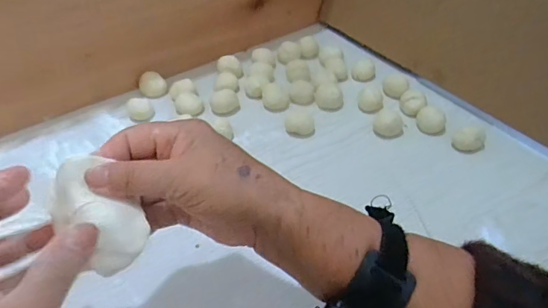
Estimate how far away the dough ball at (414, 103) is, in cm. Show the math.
Opposite edges: (421, 92), (402, 112)
Physical size ≈ 3.3 cm
Size in pixels = √((421 - 402)² + (112 - 92)²) = 28 px
Focal length ≈ 450 px
Depth = focal length · physical size / size in pixels = 450 · 3.3 / 28 = 53.0 cm
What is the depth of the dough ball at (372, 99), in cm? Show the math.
Opposite edges: (370, 85), (370, 114)
Physical size ≈ 3.5 cm
Size in pixels = 114 - 85 = 29 px
Depth = focal length · physical size / size in pixels = 450 · 3.5 / 29 = 54.3 cm
